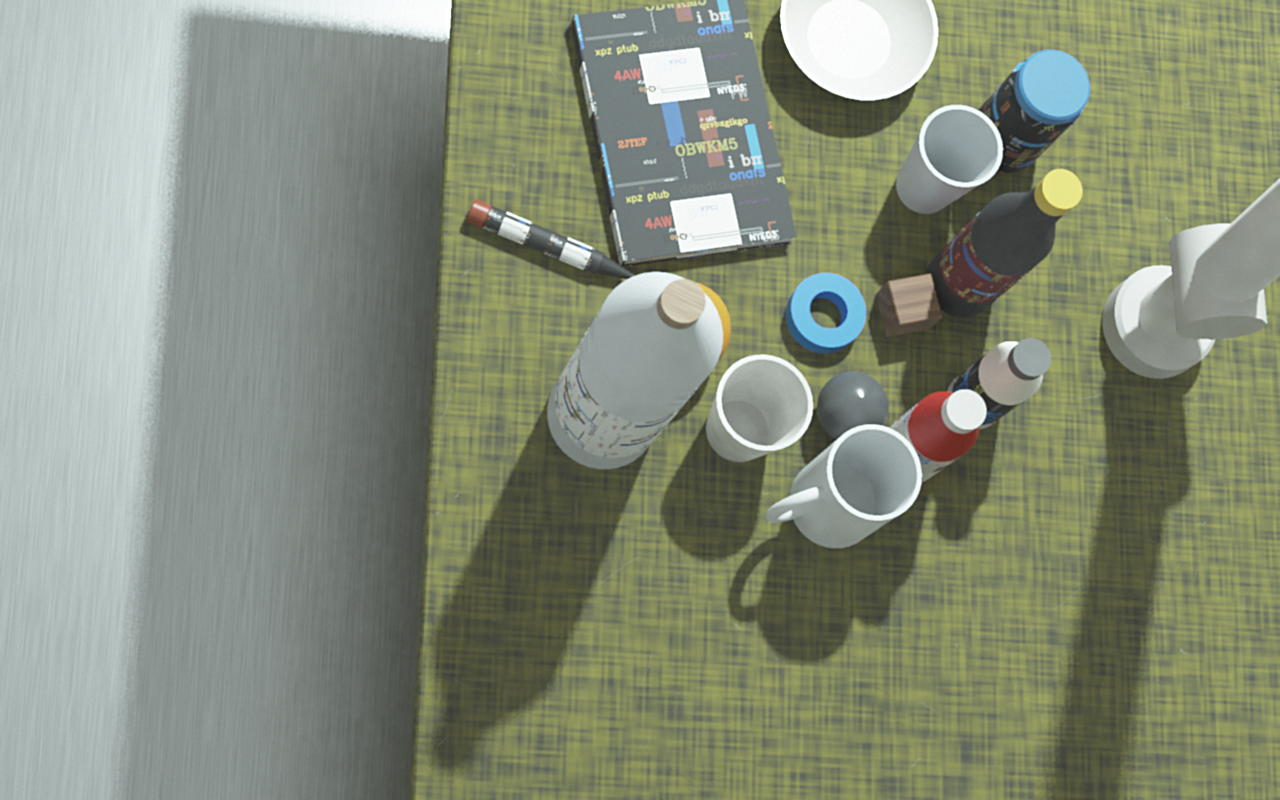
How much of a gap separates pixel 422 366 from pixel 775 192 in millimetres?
730

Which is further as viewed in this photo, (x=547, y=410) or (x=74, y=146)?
(x=74, y=146)

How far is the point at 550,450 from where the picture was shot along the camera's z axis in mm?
1767

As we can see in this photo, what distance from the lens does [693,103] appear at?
6.050ft

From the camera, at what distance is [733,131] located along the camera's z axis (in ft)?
6.05

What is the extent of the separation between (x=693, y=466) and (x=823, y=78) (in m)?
0.35

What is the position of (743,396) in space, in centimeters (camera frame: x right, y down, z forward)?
(8.2, -0.3, 179.4)

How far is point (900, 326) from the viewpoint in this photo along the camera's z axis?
5.956 ft

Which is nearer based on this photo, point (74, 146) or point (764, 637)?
point (764, 637)

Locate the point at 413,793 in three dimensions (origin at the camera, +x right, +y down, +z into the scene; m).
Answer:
(-0.168, 0.292, 1.684)

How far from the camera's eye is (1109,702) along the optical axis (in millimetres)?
1802

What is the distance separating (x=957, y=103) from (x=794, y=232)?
0.20 m

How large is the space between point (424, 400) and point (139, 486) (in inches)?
12.40

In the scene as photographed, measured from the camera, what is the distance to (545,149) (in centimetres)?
182.8

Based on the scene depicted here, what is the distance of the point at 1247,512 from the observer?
1.86m

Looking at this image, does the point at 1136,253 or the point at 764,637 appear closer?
the point at 764,637

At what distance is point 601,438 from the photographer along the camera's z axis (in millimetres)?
1685
